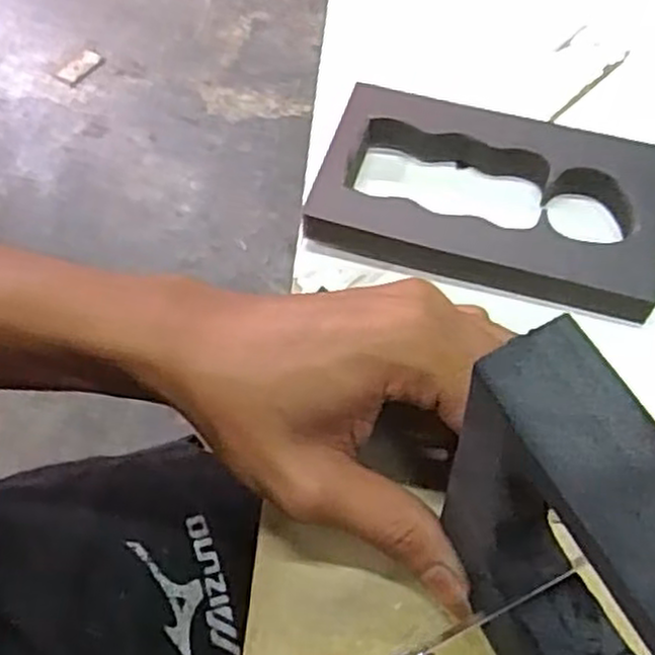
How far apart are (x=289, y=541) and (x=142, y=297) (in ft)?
0.323

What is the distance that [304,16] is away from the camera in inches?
50.19

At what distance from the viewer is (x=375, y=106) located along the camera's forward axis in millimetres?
327

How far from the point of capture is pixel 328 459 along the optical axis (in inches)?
9.09

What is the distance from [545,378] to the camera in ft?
0.437

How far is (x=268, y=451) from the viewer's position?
22.9 centimetres

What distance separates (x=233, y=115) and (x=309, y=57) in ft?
0.534

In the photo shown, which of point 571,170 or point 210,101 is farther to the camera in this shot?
point 210,101

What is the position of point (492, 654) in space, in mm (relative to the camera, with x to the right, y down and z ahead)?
(53, 105, 245)

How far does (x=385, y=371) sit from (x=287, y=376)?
3.0 centimetres

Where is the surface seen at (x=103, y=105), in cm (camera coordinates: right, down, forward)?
(-37.2, -36.9, 126.8)

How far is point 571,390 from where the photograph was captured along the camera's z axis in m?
0.132

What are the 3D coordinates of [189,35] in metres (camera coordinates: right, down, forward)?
(-0.236, -0.499, 1.301)

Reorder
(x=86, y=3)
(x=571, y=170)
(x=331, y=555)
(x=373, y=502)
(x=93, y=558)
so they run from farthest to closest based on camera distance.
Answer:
(x=86, y=3), (x=93, y=558), (x=571, y=170), (x=331, y=555), (x=373, y=502)

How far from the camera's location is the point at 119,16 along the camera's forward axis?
1.350 meters

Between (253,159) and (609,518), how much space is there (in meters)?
1.127

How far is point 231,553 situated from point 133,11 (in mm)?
1216

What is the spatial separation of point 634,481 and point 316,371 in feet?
0.375

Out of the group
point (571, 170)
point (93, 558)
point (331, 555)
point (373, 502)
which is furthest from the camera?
point (93, 558)

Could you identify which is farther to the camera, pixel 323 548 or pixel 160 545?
pixel 160 545

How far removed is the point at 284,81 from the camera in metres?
1.240

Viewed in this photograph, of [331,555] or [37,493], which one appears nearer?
[331,555]

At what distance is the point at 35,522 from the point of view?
1.177 feet
